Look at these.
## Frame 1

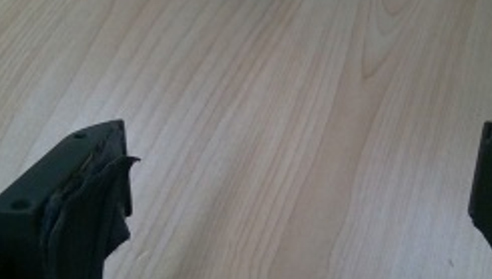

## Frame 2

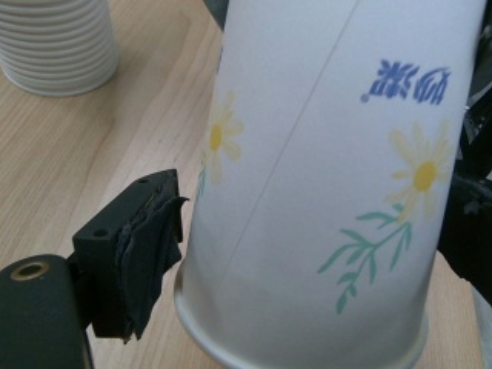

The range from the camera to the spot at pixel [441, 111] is six centimetres.
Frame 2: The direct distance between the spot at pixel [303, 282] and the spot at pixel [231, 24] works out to six centimetres.
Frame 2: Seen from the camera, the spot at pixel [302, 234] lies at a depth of seven centimetres.
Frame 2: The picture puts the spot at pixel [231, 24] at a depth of seven centimetres.
